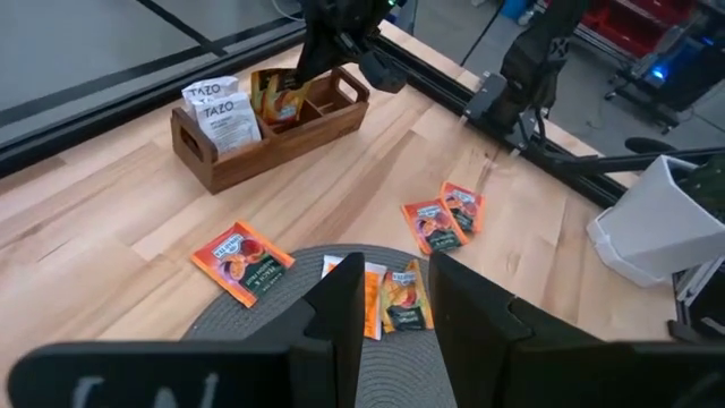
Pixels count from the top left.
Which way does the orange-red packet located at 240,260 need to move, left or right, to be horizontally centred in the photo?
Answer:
Right.
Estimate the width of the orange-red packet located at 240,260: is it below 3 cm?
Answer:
No.
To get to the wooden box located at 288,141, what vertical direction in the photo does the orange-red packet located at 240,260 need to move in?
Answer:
Up.
